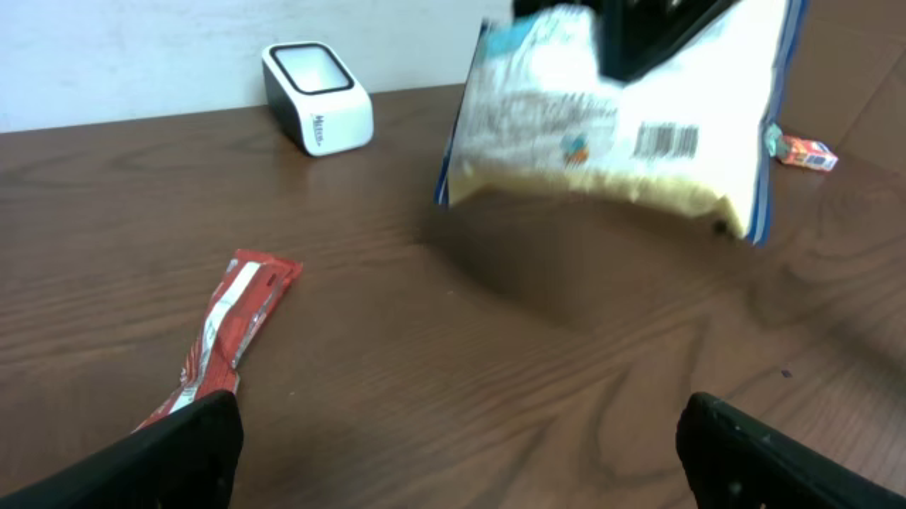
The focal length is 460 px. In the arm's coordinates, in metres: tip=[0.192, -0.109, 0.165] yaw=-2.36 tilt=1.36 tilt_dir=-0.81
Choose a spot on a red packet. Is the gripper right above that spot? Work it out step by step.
Red packet: at (259, 276)
Where the gripper would land: below the image
Error right in the image ≈ -0.131 m
Error up in the image ≈ 0.214 m
Image right, in the arm's axes = (cos(yaw), sin(yaw)) = (cos(-2.36), sin(-2.36)) = (-0.710, -0.704)
Image up, in the arm's axes = (-sin(yaw), cos(yaw)) = (0.704, -0.710)
Move = error right · image right + error up · image up = -0.131 · (-0.710, -0.704) + 0.214 · (0.704, -0.710) = (0.244, -0.060) m
Goal = tip + move = (0.192, -0.109) + (0.244, -0.060) = (0.436, -0.169) m
Distance to move = √(0.244² + (-0.060)²) = 0.251 m
Lined up (within 0.02 m)? 0.251 ≥ 0.02, so no
